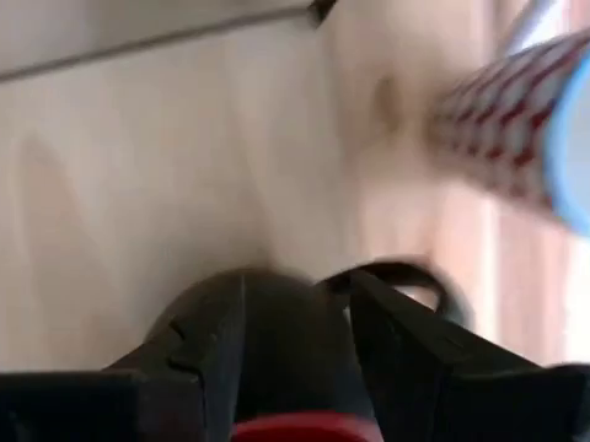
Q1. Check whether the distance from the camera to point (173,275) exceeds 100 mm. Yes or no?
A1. yes

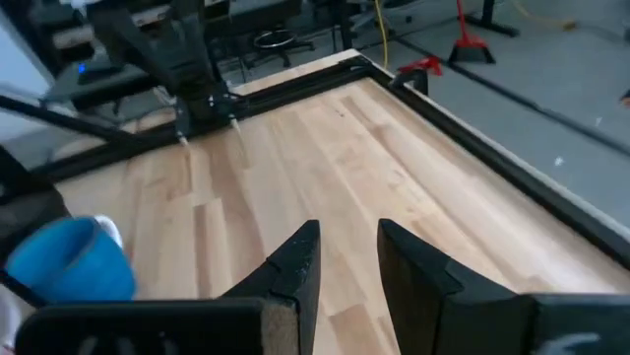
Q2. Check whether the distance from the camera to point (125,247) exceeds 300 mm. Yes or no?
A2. yes

